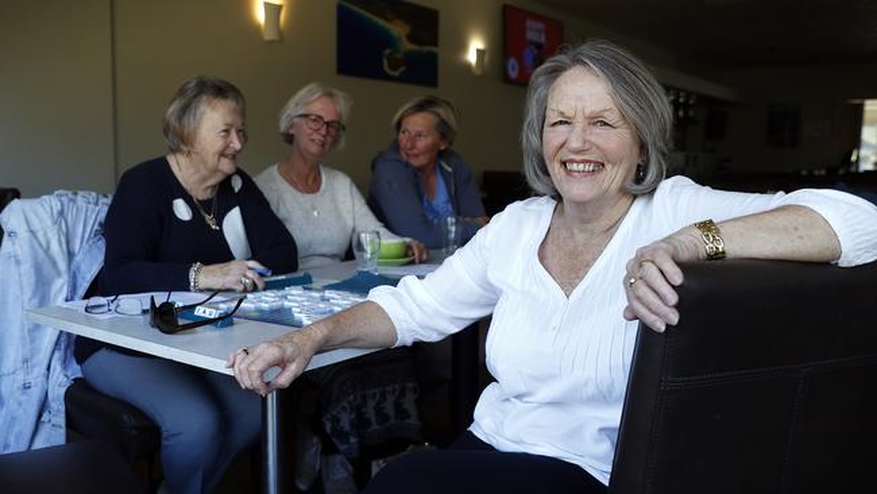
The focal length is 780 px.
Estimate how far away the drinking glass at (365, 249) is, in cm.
230.3
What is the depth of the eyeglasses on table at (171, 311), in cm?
153.0
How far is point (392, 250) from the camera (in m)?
2.55
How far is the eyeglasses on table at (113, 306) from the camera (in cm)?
173.9
